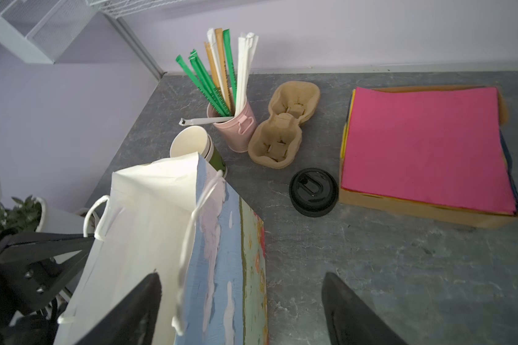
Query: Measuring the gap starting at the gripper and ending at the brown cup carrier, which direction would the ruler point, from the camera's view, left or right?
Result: right
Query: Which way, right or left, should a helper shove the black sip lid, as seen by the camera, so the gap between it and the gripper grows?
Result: right
